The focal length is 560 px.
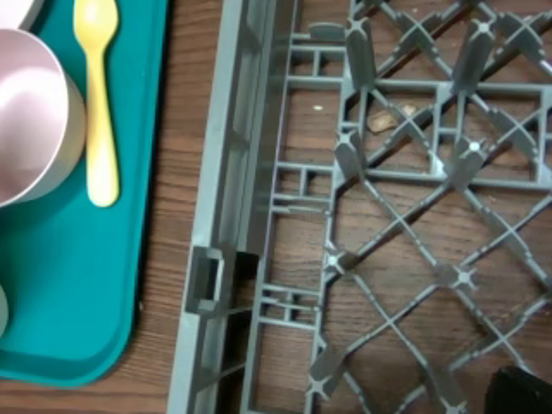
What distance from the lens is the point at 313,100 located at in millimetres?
342

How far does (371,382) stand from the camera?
319 millimetres

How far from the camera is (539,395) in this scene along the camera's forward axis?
86mm

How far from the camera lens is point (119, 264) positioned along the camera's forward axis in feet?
1.170

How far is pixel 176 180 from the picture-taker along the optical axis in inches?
14.13

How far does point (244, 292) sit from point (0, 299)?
167 mm

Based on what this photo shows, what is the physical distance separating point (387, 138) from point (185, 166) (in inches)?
4.97

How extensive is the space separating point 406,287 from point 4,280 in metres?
0.266

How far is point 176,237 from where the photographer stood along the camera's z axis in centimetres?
35.4

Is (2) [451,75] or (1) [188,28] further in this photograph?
(1) [188,28]

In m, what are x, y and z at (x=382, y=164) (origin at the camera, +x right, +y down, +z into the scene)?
(0.060, -0.024, 0.329)

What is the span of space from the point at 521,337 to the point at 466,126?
0.115 meters

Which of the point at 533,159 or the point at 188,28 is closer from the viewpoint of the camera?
the point at 533,159

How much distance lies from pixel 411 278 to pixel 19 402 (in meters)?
0.267

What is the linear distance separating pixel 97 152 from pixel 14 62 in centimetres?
8.7

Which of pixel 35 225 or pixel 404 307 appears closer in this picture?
pixel 404 307

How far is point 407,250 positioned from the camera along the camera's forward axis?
1.057 feet

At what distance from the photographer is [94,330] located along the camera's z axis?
356mm

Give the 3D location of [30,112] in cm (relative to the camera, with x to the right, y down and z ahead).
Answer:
(-17.1, -6.5, 37.3)

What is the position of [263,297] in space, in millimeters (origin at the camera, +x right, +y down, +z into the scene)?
(-8, 52, 326)

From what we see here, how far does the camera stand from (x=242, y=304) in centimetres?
32.8
